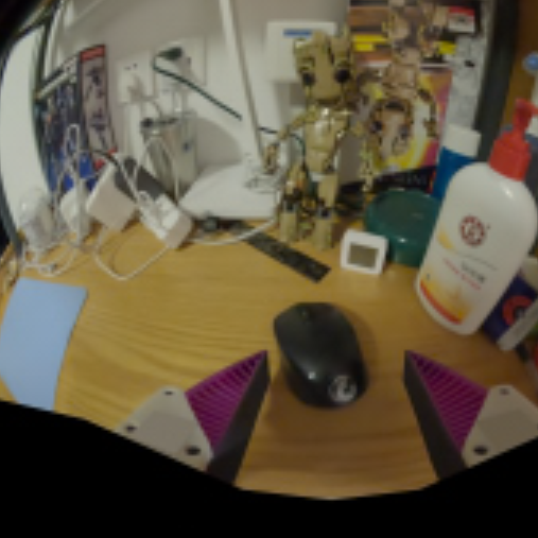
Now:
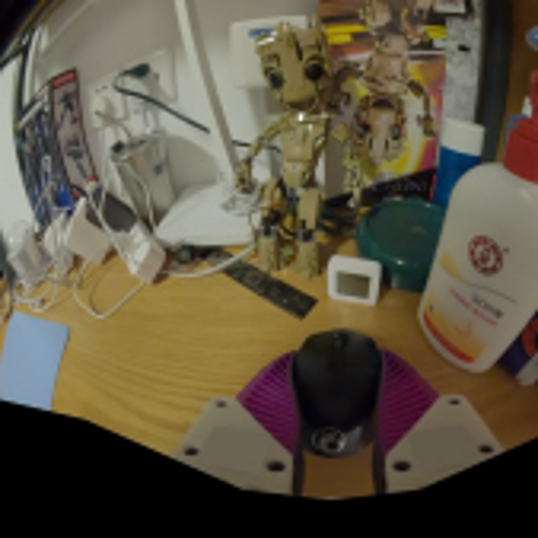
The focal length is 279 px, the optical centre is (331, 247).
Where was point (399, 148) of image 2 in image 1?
[406, 145]
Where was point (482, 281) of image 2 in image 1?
[469, 251]
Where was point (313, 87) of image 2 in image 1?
[339, 88]
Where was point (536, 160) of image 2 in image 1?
[513, 163]
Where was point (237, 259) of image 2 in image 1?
[258, 231]
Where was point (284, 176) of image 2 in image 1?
[308, 162]
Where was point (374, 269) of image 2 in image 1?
[381, 242]
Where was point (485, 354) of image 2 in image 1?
[470, 317]
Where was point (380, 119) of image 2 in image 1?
[391, 119]
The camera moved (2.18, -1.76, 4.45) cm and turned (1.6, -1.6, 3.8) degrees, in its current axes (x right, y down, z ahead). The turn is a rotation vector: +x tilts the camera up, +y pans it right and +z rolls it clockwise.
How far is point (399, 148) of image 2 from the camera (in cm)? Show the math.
In image 1: (406, 145)
Lens distortion: too large to triangulate
Estimated depth: about 31.4 cm
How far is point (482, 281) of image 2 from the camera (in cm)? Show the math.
In image 1: (469, 251)
Lens distortion: too large to triangulate
Estimated depth: about 13.9 cm
